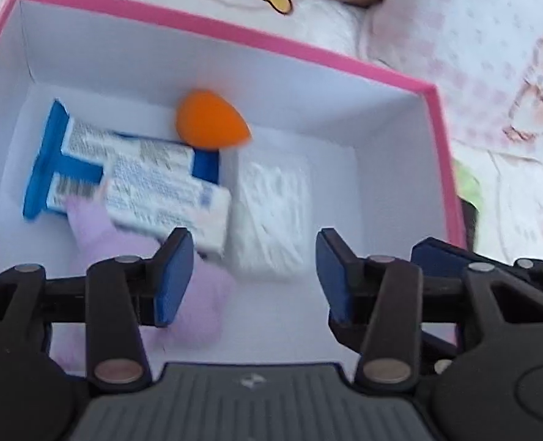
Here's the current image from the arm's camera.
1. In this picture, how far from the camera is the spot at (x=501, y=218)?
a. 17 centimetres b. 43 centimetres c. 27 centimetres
b
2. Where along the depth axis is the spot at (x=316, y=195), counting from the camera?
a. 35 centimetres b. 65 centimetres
a
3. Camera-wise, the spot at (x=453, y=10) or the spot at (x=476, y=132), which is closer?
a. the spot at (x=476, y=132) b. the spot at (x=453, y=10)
b
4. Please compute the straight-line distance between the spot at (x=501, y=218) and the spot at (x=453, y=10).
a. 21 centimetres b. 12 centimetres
a
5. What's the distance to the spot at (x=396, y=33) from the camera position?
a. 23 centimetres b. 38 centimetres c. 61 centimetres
b
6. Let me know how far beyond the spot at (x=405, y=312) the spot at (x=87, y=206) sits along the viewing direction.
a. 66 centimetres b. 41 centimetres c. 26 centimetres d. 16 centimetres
d
